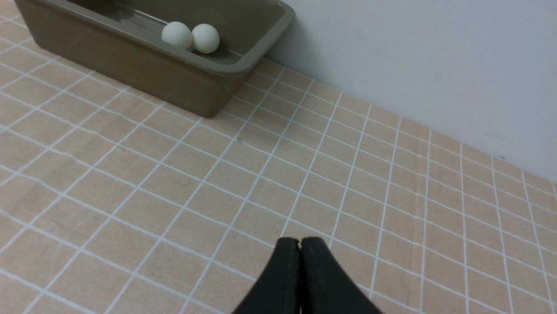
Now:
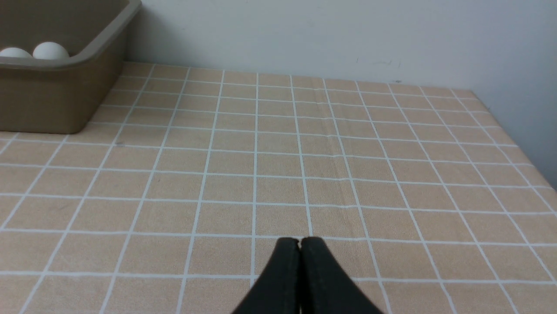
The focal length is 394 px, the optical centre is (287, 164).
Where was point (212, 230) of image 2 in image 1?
hidden
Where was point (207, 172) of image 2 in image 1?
[301, 193]
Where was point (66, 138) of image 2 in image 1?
[200, 119]
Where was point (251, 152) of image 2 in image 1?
[343, 186]
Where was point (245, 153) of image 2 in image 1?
[337, 185]
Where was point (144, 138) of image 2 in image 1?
[259, 141]
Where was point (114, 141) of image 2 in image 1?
[236, 136]
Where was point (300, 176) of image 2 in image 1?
[378, 226]
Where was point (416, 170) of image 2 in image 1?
[487, 260]
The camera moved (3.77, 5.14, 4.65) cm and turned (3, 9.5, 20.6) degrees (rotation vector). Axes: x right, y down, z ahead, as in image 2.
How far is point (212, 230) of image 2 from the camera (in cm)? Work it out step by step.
Same point in image 1: hidden, so can't triangulate
Depth by eye: about 32.7 cm
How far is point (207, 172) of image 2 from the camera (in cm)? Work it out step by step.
Same point in image 1: (301, 193)
Lens distortion: small
Without the rotation = (301, 193) rotated by (-3, -9.5, -20.6) degrees = (250, 219)
Parallax in y = 219 - 172 = 47 px
Pixels from centre = 219 - 164 = 55 px
Depth = (focal length * move down - pixels from centre * move ahead) / parallax = (394 * 5.14 - 55 * 4.65) / 47 = (2025.16 - 255.75) / 47 = 1769.41 / 47 = 37.6 cm
